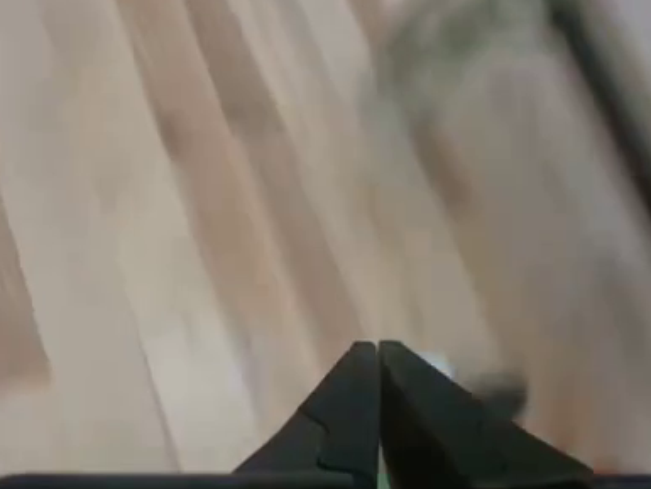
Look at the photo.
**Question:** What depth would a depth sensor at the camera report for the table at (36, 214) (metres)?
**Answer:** ~0.281 m

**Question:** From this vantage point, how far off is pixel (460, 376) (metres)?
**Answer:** ~0.349 m

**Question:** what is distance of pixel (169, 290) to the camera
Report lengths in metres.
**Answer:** ~0.294 m

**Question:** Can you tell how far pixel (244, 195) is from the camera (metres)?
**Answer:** ~0.333 m

